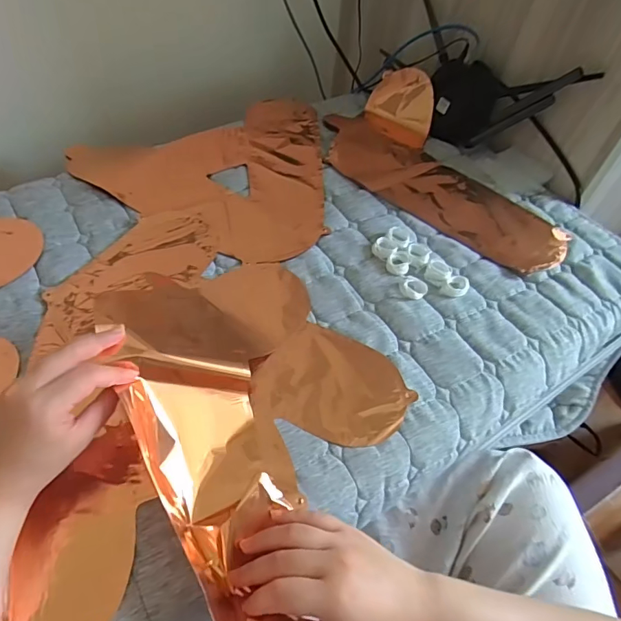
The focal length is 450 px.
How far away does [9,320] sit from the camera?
471 millimetres

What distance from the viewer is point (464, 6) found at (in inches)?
27.44

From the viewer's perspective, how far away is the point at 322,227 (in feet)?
1.940

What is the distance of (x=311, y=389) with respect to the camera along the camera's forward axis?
0.453 metres

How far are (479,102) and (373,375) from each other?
1.550 ft

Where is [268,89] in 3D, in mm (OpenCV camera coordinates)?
(-81, -416, 860)

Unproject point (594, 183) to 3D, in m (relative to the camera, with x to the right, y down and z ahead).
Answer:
(0.398, -0.177, 0.660)

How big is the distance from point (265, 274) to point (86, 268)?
0.215 metres

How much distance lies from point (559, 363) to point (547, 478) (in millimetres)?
154

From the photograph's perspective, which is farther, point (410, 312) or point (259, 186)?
point (259, 186)

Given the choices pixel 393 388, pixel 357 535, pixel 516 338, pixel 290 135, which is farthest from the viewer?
pixel 290 135

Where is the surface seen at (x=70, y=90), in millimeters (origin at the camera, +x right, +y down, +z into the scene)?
(-418, -381, 773)

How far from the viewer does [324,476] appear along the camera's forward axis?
399mm

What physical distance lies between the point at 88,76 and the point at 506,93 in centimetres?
67.9

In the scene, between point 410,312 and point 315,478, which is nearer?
point 315,478

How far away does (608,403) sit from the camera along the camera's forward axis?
4.635ft

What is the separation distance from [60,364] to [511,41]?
70.6cm

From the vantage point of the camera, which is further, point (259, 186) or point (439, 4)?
point (439, 4)

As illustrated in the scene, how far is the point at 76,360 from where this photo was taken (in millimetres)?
335

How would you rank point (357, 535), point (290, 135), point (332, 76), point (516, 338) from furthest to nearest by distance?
point (332, 76) → point (290, 135) → point (516, 338) → point (357, 535)

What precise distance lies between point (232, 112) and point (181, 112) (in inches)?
3.86

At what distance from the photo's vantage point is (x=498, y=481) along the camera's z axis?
54.9cm

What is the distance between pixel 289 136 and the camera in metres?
0.713
